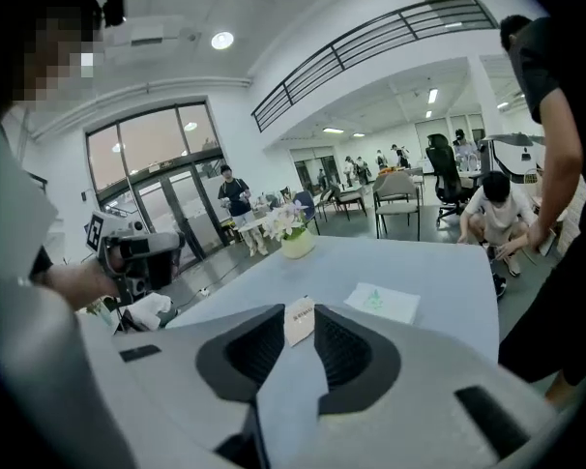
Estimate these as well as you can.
[request] How far does the point at (298,182) lie from the point of view of this shot?
[reply] 5.17 m
[request] Would you say the point at (294,123) is behind the point at (305,193), depth-wise, from the camera's view?
[reply] Yep
[request] Given 4 m, is the point at (354,208) nearer the camera than that?
[reply] Yep
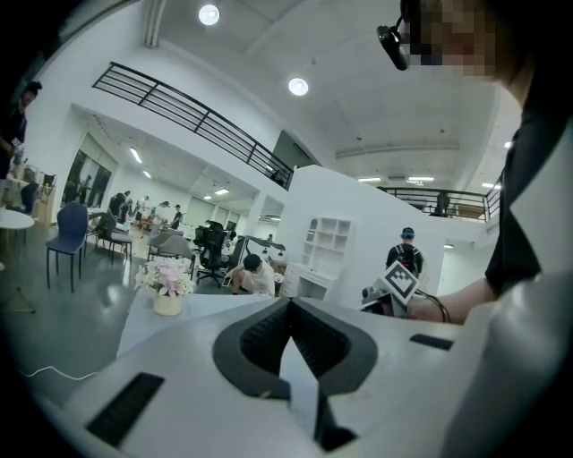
[request] How far does the point at (262,221) lie from the point of view of this shot?
[reply] 7.59 m
[request] Would you say the point at (372,212) is behind the point at (204,290), depth-wise, from the camera's view?
[reply] Yep
[request] Given 10 m, is the point at (240,219) nearer the camera than that?
[reply] Yep
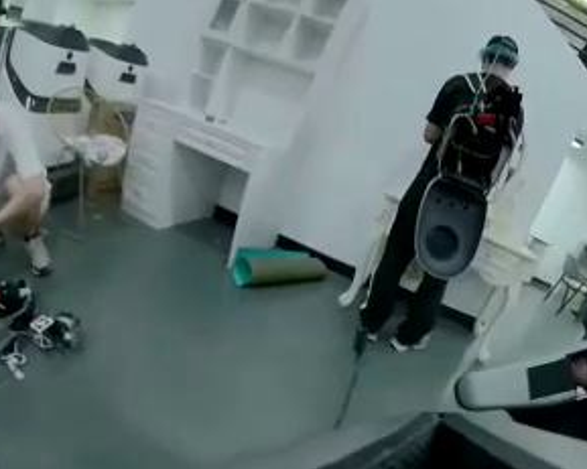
[request] How far does the point at (305,173) lie from the point of view of this shot?
[reply] 2.24 m
[request] Given 3 m, is the point at (252,9) nearer the camera than that?
[reply] Yep
